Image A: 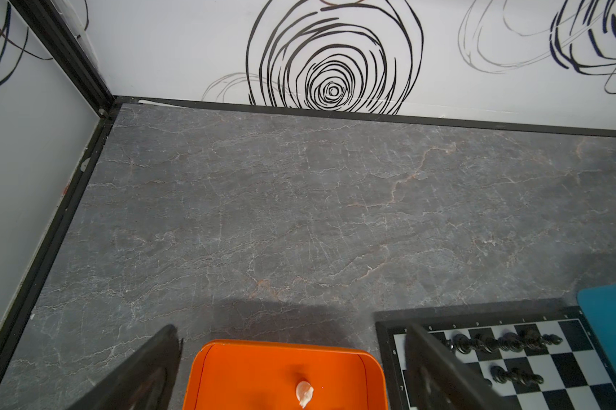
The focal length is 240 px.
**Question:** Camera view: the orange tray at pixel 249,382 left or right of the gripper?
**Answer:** left

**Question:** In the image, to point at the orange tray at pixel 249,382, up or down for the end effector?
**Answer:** down

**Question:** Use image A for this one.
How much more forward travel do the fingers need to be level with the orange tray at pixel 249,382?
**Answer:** 9.1 cm

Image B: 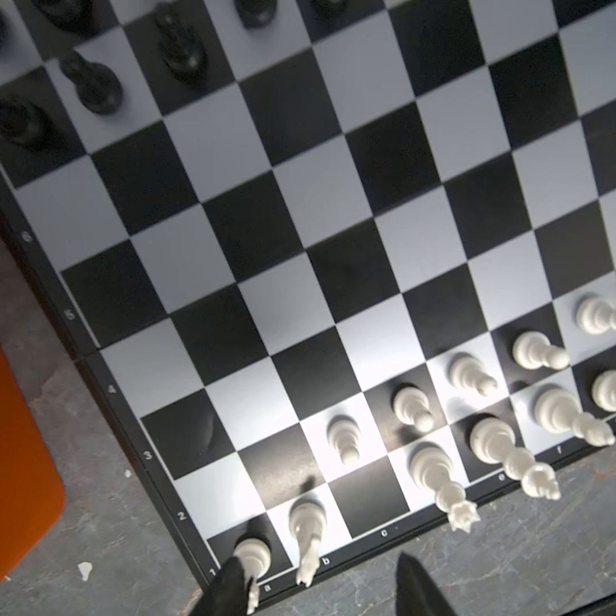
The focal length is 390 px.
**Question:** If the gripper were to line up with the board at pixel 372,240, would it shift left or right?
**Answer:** right

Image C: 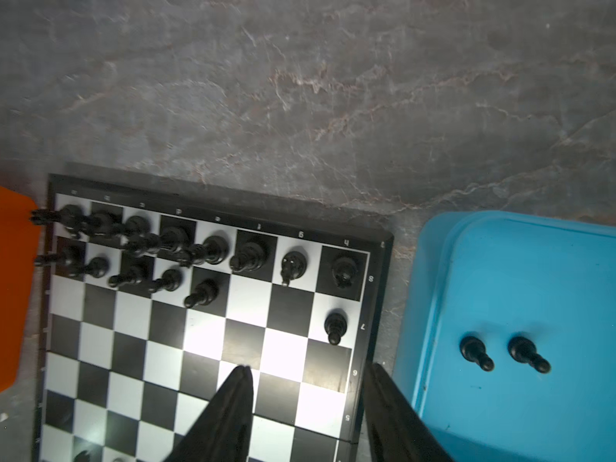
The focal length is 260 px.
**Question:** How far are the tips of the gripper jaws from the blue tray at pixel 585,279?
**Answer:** 19.4 cm

